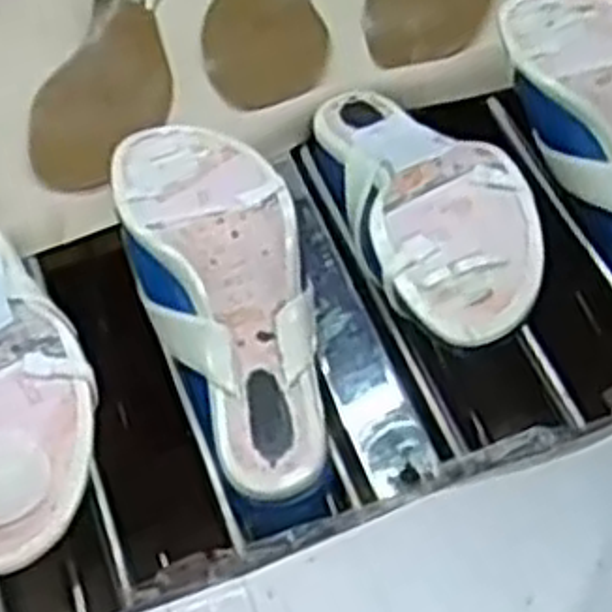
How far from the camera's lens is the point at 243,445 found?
2.041 ft

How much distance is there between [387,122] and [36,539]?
1.140 feet

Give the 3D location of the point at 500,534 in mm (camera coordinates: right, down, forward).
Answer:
(96, 113, 573)

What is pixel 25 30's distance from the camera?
0.883 meters

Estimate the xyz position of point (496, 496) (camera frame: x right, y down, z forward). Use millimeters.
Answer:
(96, 96, 583)

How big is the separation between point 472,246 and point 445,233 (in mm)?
16

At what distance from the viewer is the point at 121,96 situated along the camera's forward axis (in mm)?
853

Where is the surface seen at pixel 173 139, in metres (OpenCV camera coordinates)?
(-0.081, -0.102, 0.729)

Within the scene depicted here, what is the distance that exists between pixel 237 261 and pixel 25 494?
0.172 m

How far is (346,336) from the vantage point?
71.0 cm

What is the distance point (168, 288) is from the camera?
67.9 cm

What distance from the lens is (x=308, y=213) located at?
776 mm

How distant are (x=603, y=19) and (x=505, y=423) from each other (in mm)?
342

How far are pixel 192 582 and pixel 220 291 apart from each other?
15.9 centimetres

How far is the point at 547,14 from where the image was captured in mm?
756

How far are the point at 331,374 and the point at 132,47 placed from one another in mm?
330

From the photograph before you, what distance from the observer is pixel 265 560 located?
0.603m

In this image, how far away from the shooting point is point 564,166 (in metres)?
0.731
